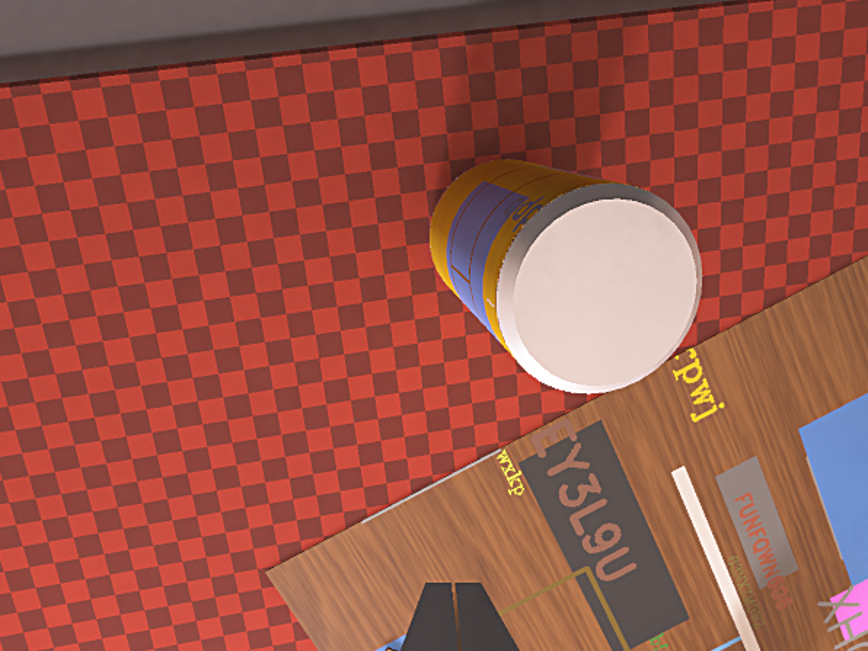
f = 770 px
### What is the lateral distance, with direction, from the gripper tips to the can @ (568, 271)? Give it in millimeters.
right 40 millimeters

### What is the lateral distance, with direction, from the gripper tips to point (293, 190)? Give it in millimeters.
left 56 millimeters

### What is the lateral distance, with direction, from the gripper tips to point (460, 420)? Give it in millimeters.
right 19 millimeters

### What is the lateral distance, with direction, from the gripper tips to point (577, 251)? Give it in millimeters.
right 42 millimeters

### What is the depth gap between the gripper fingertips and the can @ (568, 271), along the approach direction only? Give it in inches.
roughly 4.1 inches

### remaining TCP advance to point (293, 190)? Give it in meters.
roughly 0.214 meters

